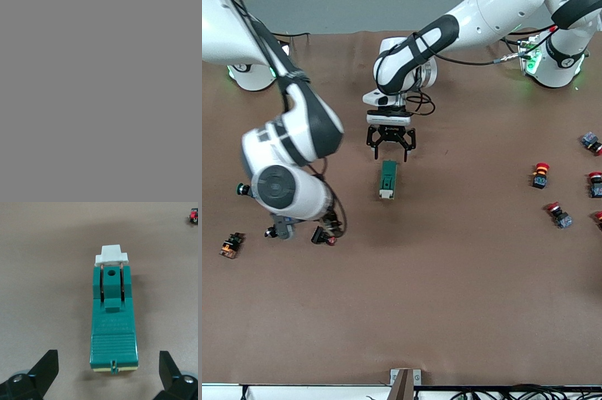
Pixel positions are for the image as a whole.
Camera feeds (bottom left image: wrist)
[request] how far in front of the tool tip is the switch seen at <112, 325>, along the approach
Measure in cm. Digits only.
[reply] 0.6
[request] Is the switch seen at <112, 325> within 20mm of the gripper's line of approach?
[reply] no
